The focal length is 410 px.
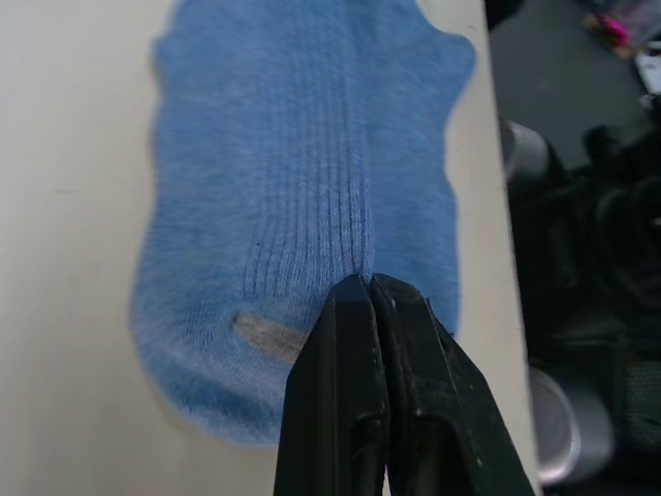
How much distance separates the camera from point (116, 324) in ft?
0.393

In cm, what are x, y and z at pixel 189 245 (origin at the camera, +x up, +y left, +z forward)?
(0.1, 4.1, 11.7)

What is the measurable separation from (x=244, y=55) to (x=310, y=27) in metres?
0.025

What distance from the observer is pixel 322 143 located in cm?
11.6

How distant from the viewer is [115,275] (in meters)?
0.125

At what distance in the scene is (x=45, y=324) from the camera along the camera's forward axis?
0.385ft

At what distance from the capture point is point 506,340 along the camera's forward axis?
166 mm

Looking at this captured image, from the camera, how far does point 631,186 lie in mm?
298

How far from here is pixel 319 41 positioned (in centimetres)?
13.8

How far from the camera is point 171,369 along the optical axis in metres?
0.110

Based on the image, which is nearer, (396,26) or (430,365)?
(430,365)

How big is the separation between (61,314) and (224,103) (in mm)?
83

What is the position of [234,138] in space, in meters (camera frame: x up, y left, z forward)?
(0.034, 0.031, 0.128)

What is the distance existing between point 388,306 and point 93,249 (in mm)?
101

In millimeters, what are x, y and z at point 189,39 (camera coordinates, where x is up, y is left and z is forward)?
(80, 55, 155)

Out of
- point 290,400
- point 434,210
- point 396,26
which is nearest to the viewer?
point 290,400

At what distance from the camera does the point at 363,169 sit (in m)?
0.112

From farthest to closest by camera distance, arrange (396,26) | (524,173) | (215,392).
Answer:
(524,173) → (396,26) → (215,392)

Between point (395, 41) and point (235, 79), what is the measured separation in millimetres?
86

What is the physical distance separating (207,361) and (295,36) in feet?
0.364

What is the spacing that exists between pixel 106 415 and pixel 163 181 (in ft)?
0.237

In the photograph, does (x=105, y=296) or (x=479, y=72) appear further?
(x=479, y=72)

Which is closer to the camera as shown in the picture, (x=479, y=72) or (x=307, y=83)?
(x=307, y=83)
